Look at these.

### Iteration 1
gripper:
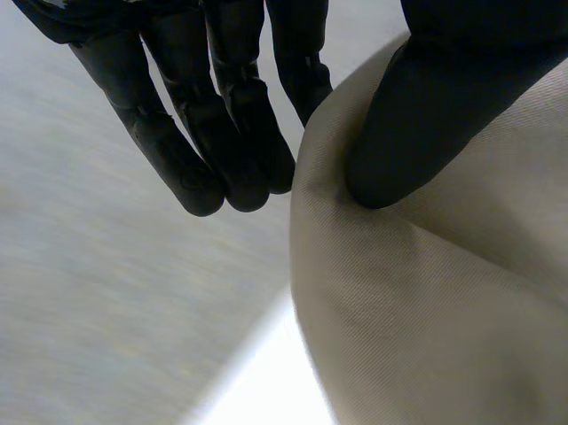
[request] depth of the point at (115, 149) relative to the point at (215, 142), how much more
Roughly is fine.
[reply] roughly 36 cm

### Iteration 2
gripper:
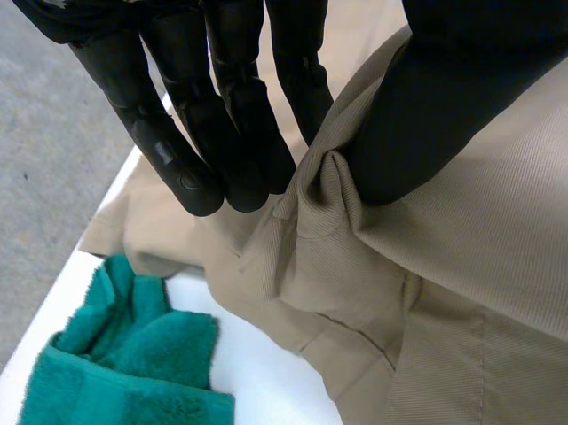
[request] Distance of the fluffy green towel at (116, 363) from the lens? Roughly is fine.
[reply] roughly 20 cm
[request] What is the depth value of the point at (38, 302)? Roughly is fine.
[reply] roughly 51 cm
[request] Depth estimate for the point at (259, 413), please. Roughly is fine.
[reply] roughly 19 cm
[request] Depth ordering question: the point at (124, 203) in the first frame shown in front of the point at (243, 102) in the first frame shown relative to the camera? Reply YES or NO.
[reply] NO
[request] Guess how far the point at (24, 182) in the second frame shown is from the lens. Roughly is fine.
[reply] roughly 46 cm
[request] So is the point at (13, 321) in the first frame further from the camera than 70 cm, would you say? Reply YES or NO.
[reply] NO
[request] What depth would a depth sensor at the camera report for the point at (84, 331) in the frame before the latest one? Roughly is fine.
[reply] roughly 48 cm
